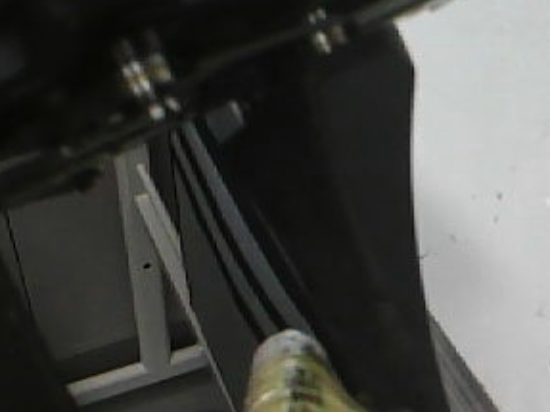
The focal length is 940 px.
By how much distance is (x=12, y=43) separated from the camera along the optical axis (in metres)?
0.13

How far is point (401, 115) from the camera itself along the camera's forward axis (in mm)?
167

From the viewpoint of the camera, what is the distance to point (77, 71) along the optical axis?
5.34 inches

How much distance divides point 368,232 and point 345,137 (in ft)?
0.06

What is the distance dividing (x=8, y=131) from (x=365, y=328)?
6.6 cm

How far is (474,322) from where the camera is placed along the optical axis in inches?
11.36

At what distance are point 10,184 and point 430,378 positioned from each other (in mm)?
75

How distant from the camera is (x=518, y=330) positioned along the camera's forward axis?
0.909 ft

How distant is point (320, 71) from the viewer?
0.16 meters

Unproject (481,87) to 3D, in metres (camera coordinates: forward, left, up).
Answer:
(0.318, -0.070, 0.040)

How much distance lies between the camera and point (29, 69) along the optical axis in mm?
129

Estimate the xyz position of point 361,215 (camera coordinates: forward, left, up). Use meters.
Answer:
(0.158, -0.015, -0.002)

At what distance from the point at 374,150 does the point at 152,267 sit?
96.1 cm

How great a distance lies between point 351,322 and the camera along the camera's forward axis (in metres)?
0.16

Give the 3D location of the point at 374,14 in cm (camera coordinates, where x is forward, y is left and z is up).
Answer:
(16.4, -1.7, 3.3)

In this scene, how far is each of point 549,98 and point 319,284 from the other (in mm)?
160

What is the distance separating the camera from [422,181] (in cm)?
32.2
